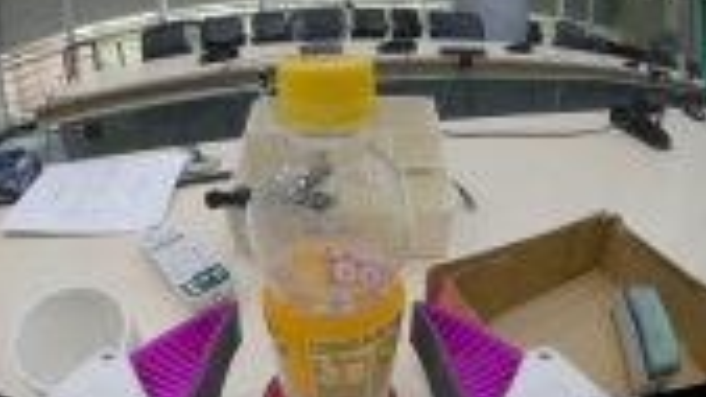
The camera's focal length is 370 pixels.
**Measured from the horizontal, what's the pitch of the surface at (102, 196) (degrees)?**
2

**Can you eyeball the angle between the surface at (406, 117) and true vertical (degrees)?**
43

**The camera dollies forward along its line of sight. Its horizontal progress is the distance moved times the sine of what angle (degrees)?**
60

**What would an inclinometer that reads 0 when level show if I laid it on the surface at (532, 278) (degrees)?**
83

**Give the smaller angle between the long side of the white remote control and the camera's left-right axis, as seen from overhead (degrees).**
39

